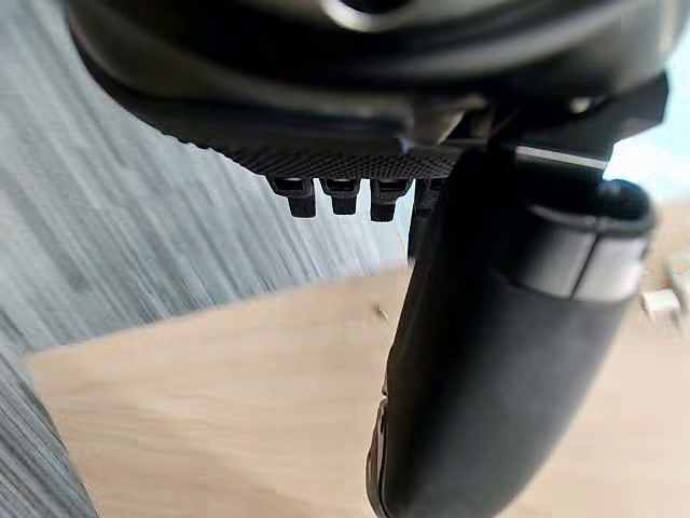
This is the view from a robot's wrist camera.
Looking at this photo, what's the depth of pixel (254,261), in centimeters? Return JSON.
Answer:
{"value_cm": 101.4}
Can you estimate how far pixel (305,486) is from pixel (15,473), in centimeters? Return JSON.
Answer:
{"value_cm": 52.5}
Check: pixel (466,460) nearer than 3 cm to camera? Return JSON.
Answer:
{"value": false}
